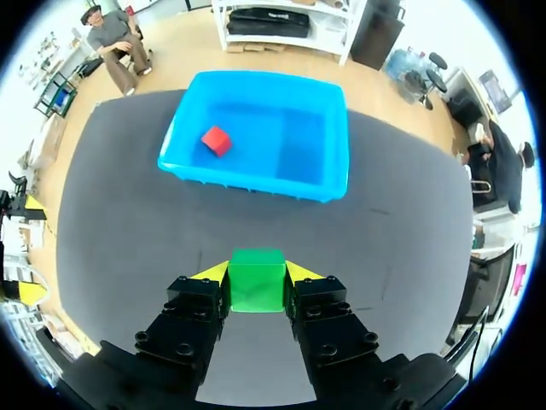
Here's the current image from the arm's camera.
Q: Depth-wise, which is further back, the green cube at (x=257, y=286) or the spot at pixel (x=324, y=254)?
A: The spot at pixel (x=324, y=254), by depth.
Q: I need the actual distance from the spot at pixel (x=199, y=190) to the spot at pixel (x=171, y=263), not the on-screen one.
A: About 4.8 inches apart.
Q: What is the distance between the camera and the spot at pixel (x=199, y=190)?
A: The camera is 10.2 inches from the spot at pixel (x=199, y=190).
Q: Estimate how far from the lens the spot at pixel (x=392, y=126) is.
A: Depth: 10.9 inches.
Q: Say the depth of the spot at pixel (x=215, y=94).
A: It's roughly 10.2 inches from the lens.
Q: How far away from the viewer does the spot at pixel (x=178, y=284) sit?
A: It's 3.0 inches away.
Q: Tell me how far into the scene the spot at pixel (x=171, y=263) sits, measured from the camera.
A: Around 9.4 inches.
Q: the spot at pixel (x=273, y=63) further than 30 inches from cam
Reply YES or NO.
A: YES
